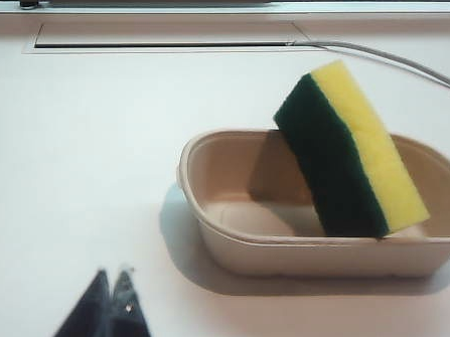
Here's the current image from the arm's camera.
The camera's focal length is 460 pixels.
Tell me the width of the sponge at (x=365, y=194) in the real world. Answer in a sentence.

The real-world width of the sponge at (x=365, y=194) is close to 2.4 inches.

